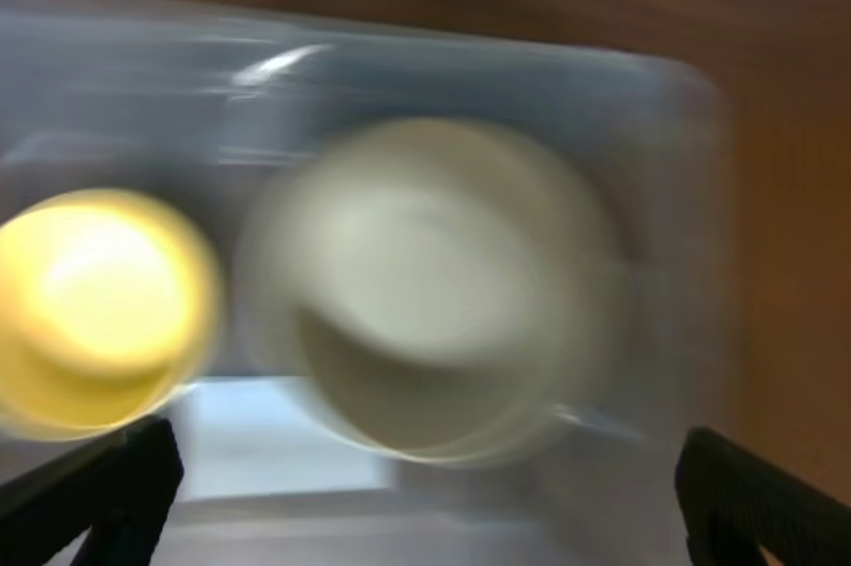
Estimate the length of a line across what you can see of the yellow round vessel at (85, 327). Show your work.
Actual size ≈ 12.6 cm
Endpoints: (17, 218), (140, 414)
Size in the image = √((140 - 17)² + (414 - 218)²) = 231 px
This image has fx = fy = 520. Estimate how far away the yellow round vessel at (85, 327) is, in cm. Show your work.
Distance from the camera = focal length × actual size / size in the image = 520 × 12.6 / 231 = 28.4 cm
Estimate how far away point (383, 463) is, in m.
0.340
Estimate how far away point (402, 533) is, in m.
0.338
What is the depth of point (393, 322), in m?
0.327
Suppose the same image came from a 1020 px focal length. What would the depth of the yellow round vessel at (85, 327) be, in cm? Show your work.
Distance from the camera = focal length × actual size / size in the image = 1020 × 12.6 / 231 = 55.6 cm
